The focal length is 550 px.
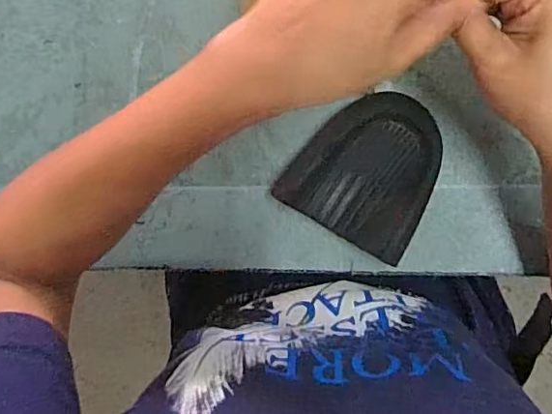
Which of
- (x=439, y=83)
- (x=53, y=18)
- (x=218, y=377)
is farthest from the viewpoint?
(x=53, y=18)

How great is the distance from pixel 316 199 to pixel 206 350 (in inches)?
5.28

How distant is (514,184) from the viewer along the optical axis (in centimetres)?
39.7

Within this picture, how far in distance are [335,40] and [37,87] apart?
0.30m

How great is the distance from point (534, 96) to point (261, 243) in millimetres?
221

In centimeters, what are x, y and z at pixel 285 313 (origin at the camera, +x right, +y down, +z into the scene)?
(0.7, 8.0, 41.6)

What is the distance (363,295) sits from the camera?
15.62 inches

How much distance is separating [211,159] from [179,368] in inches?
6.66

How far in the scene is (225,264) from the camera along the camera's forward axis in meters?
0.44

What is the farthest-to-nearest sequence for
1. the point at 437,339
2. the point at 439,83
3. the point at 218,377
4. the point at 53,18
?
the point at 53,18
the point at 439,83
the point at 437,339
the point at 218,377

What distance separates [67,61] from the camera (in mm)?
436

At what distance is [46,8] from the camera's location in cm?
43.4

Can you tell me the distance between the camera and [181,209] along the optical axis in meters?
0.44

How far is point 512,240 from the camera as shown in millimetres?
405

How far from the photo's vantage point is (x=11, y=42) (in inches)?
17.41

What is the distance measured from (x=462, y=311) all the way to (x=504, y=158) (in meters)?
0.14

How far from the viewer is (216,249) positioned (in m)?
0.44

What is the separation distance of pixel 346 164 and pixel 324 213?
38mm

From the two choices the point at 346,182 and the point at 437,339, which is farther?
the point at 346,182

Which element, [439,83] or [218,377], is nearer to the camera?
[218,377]

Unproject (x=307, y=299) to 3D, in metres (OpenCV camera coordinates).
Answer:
(0.024, 0.069, 0.413)

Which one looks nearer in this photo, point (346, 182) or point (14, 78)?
point (346, 182)

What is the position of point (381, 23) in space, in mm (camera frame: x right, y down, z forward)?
(44, -77, 235)
